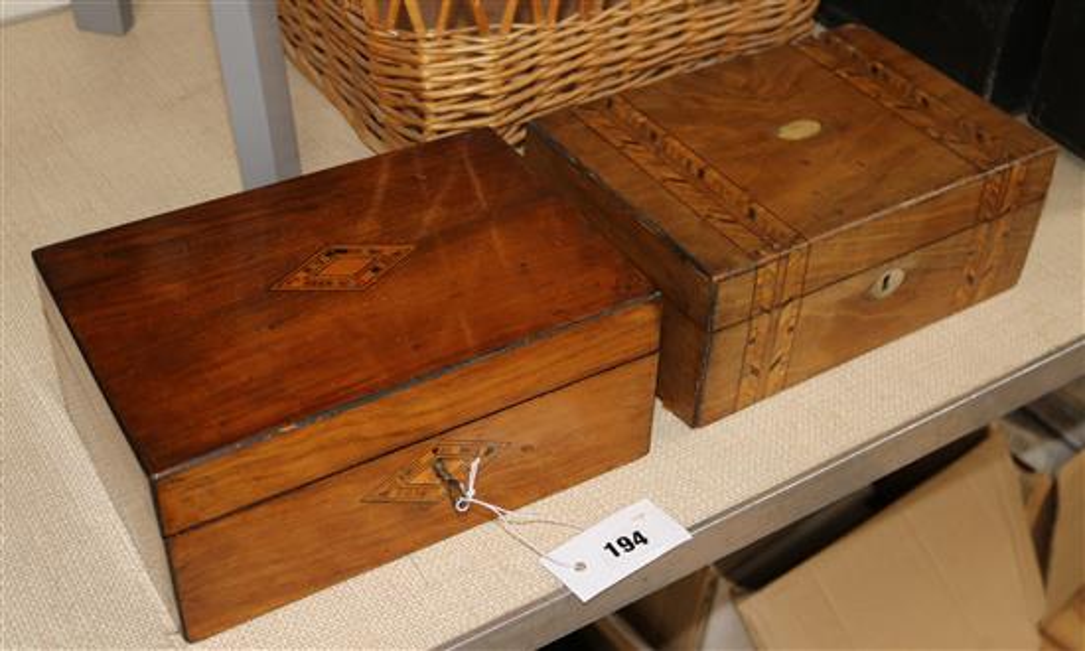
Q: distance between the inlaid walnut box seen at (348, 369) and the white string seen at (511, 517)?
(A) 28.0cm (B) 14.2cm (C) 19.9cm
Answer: B
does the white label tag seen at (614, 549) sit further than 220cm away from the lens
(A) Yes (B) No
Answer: B
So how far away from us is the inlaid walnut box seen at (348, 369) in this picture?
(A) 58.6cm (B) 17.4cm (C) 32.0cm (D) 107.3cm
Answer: D
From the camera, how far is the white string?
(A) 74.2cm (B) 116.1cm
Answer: B
